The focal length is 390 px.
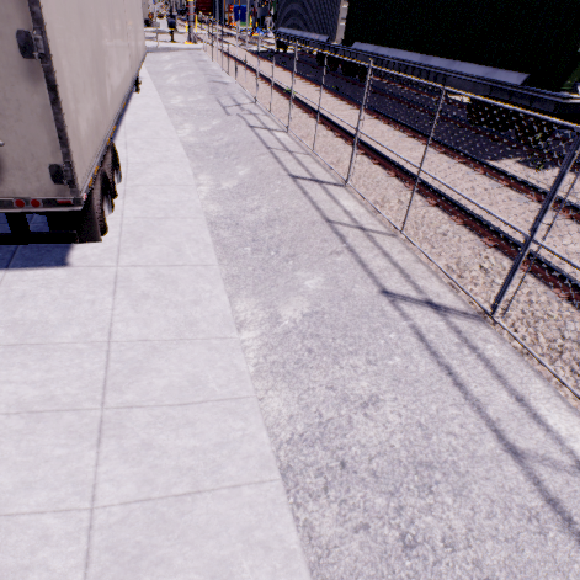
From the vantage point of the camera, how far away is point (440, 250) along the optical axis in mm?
5892

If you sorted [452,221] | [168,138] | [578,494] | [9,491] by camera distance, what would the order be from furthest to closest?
[168,138], [452,221], [578,494], [9,491]

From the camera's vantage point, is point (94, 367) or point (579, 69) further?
point (579, 69)

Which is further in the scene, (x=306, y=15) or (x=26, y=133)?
(x=306, y=15)

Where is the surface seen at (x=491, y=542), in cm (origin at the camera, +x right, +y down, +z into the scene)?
(132, 166, 280)

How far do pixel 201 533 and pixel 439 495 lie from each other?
5.63 ft

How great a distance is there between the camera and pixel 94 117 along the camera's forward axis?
190 inches

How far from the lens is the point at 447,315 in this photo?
4.80 meters

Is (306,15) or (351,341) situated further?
(306,15)

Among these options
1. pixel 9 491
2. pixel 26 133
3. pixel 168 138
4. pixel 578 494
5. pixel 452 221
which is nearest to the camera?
pixel 9 491

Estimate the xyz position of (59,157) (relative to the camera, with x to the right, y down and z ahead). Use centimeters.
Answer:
(-224, -130, 360)

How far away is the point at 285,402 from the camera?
3.71m

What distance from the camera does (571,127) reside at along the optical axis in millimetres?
3642

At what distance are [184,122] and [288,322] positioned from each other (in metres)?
10.4

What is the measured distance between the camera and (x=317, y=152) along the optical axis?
9.50 metres

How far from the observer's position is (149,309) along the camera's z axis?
407 cm

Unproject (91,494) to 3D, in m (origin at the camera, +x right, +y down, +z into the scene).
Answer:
(-1.31, 1.34, 2.52)

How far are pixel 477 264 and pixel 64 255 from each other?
5428mm

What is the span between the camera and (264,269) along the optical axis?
580cm

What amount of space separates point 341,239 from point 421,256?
1.16 m

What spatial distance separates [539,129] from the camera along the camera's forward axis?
10.1 m

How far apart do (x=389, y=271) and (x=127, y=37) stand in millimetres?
8676

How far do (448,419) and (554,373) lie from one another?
1.29m
